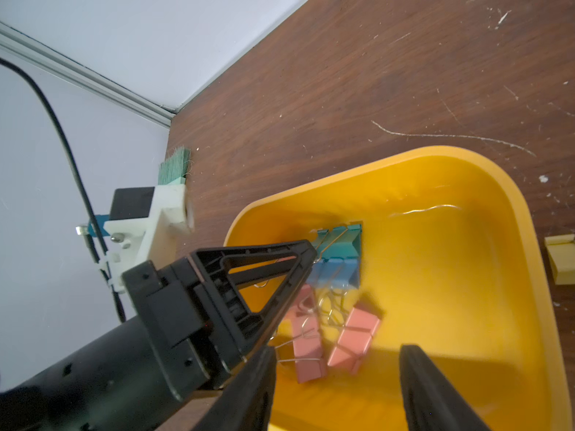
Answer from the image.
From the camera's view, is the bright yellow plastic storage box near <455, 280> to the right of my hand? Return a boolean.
true
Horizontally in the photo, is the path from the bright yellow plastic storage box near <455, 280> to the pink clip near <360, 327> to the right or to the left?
left
